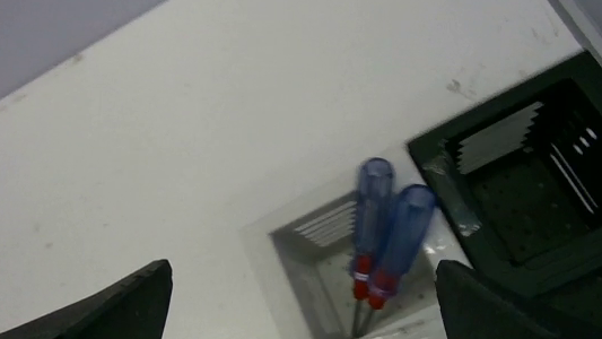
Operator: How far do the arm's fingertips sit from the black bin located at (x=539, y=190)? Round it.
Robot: 24 centimetres
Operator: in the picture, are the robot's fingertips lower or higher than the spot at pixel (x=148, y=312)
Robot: higher
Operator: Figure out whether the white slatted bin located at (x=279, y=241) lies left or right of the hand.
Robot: left
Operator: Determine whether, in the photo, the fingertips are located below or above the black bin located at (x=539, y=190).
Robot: below
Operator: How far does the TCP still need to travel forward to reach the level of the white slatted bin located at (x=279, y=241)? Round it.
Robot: 8 centimetres
